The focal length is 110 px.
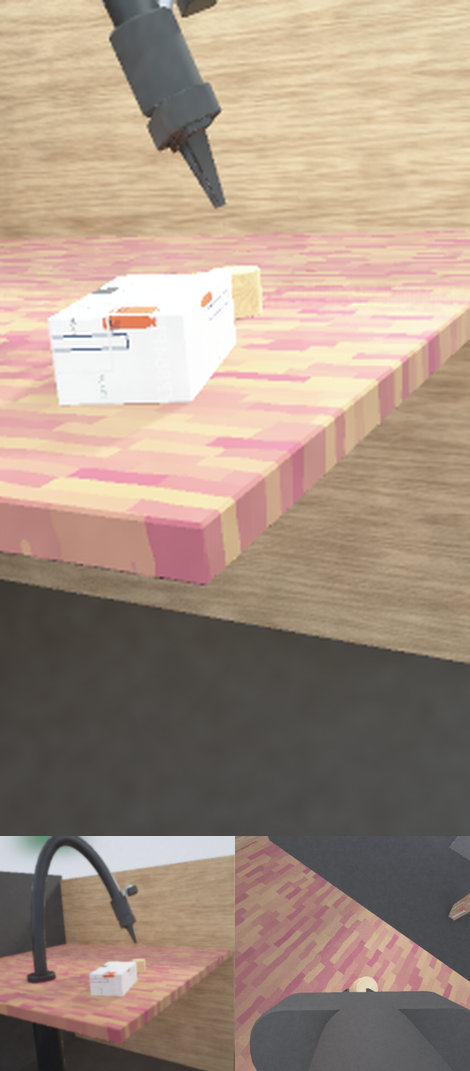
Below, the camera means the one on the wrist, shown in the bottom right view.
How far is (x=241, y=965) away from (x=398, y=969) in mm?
346

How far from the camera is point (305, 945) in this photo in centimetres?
25.1

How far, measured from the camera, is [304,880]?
0.304 meters

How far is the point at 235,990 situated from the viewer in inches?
7.99

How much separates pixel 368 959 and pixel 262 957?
236mm

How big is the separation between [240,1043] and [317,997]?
0.235 m

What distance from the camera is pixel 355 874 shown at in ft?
3.914

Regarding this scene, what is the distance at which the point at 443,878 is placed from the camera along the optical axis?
4.655ft

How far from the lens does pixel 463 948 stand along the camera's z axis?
1136 millimetres

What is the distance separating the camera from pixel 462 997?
279 mm

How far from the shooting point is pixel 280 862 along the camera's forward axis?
12.14 inches

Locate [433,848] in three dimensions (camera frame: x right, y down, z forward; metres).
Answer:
(1.148, -1.509, 1.587)

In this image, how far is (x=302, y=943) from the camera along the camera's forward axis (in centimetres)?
25.1

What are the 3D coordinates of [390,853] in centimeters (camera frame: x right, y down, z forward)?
(47.7, -128.0, 139.9)

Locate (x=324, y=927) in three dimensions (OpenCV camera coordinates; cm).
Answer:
(-7.3, -6.6, 27.2)
